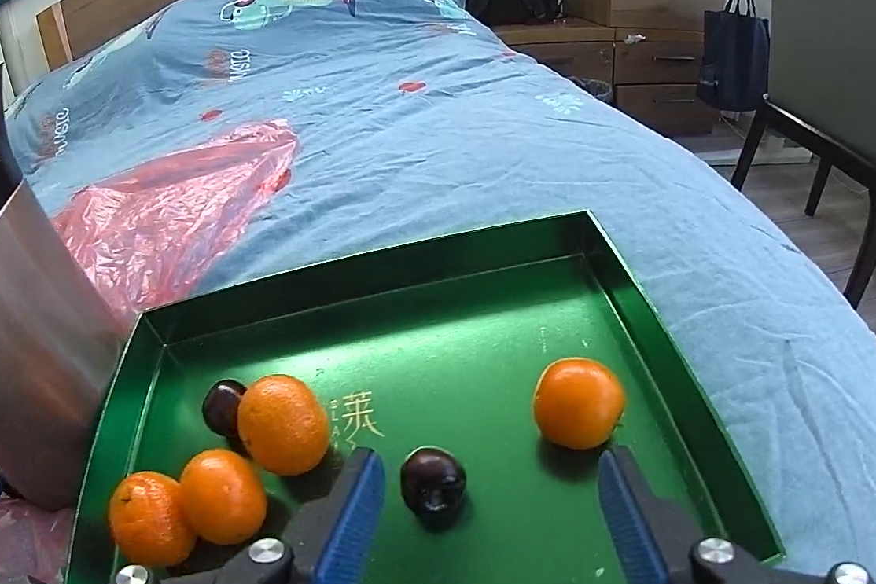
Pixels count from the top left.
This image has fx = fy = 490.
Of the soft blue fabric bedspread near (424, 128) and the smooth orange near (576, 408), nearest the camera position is the smooth orange.
